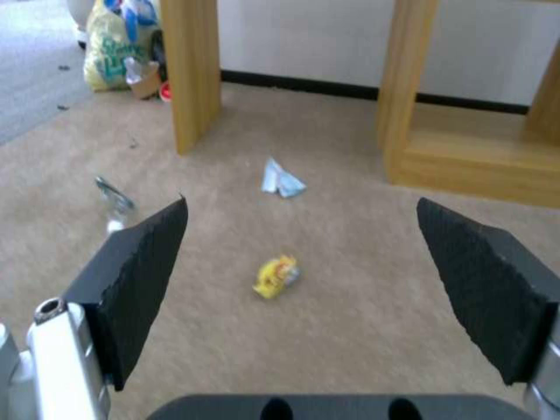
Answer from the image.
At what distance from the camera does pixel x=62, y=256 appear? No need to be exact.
Roughly 608 millimetres.
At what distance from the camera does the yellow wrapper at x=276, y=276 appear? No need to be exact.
Roughly 569 millimetres.
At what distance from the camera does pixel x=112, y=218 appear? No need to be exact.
Roughly 700 millimetres.
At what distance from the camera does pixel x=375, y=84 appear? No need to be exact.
Roughly 1370 millimetres.
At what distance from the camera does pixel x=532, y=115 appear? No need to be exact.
Roughly 1032 millimetres.
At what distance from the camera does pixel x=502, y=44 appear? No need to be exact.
Roughly 1222 millimetres.
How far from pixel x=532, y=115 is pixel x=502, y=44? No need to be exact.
343 millimetres
